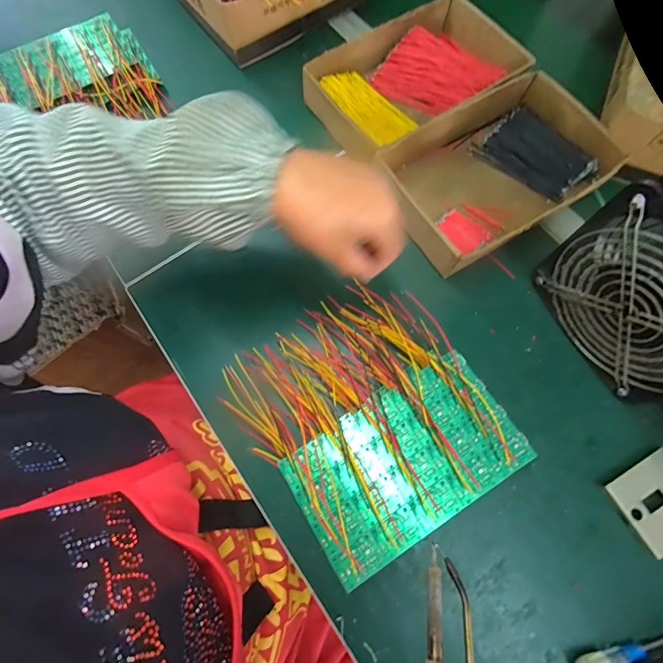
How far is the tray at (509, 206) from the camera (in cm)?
39.0
